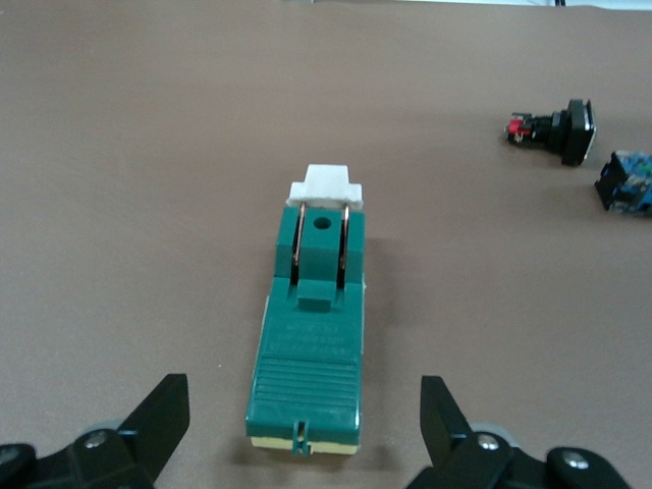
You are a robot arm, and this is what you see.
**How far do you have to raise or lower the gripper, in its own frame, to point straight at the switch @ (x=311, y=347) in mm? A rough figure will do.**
21mm up in the wrist view.

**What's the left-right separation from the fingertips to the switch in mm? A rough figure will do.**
That's 3mm to the right.

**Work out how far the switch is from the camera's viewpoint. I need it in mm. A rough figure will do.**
About 164mm from the camera.

